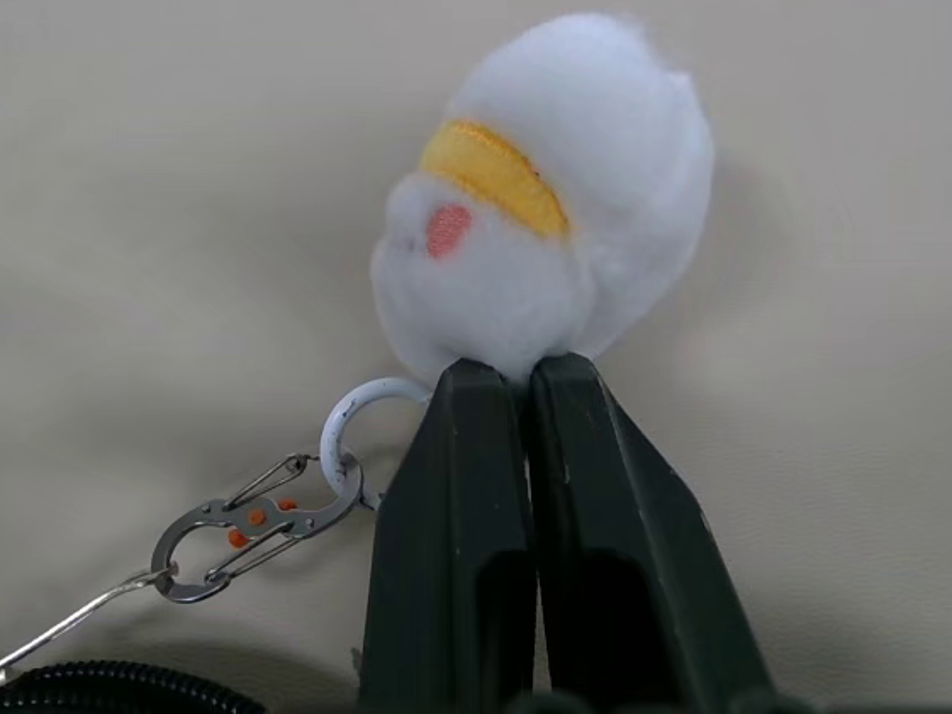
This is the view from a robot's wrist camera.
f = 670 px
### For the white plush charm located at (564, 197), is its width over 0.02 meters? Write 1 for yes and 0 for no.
1

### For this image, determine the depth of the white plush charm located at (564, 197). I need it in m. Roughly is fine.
About 0.09 meters

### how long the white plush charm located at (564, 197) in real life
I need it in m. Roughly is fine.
About 0.06 meters

